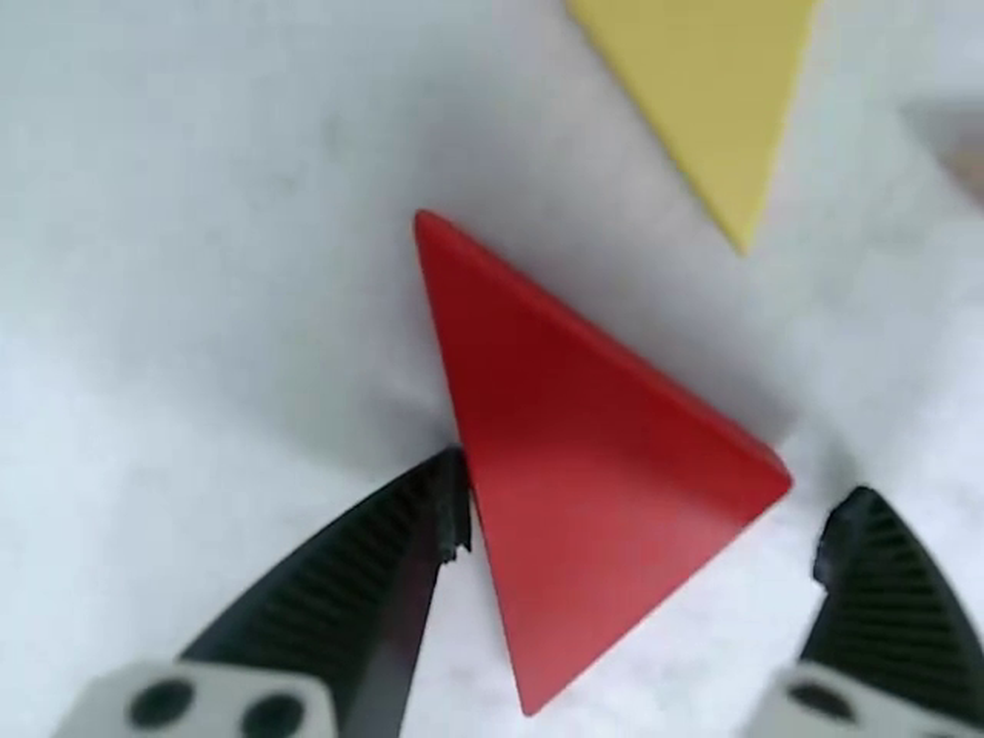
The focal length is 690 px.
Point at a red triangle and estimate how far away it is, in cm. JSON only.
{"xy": [591, 475], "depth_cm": 12.4}
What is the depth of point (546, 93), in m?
0.106
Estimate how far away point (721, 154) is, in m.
0.109
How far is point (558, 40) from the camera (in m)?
0.103
